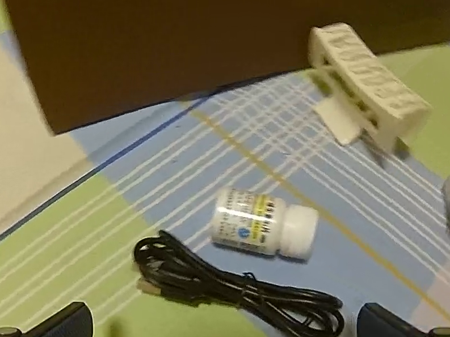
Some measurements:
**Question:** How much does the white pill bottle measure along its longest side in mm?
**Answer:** 46 millimeters.

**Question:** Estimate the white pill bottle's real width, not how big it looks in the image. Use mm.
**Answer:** 26 millimeters.

